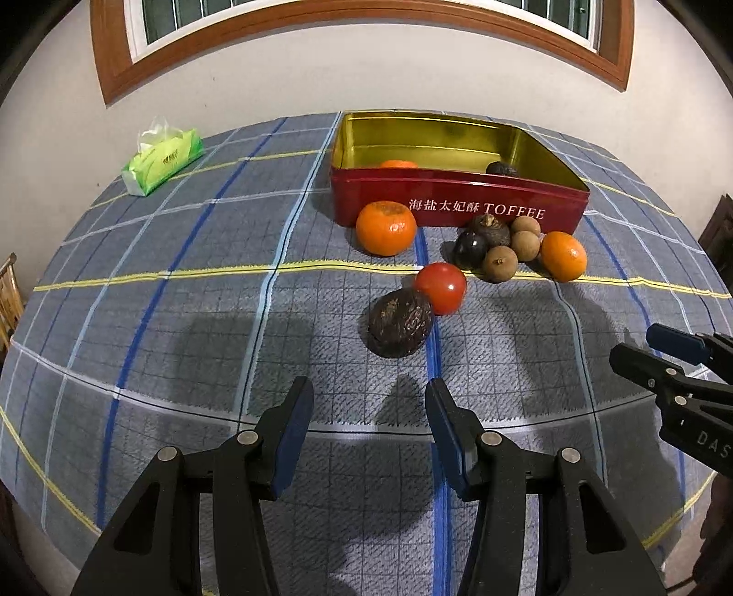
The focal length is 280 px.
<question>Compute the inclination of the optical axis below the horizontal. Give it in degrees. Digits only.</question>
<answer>52</answer>
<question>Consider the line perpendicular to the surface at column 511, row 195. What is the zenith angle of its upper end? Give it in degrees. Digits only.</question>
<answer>89</answer>
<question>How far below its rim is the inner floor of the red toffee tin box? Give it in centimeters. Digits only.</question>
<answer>5</answer>
